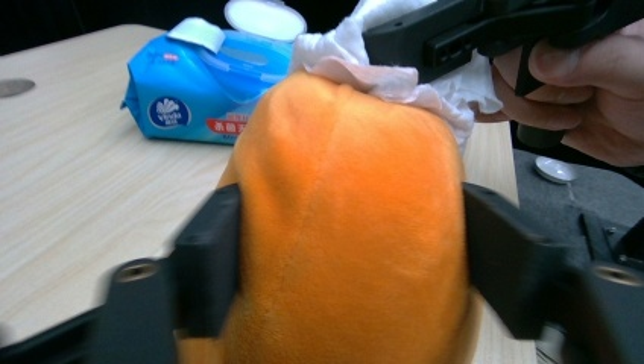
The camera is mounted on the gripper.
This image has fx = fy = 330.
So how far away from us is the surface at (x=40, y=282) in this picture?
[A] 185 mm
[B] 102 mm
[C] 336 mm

A

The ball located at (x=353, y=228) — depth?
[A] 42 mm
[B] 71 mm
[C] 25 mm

B

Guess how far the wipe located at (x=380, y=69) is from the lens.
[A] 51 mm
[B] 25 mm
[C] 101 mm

C

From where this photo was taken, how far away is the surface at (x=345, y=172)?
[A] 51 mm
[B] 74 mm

B

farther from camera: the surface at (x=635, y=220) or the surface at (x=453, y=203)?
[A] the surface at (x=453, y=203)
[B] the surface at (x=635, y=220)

B

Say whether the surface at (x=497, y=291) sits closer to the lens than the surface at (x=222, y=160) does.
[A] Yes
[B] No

A

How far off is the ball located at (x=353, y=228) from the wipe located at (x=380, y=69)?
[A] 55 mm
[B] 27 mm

A

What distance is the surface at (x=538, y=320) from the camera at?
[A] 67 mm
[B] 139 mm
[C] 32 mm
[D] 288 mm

A

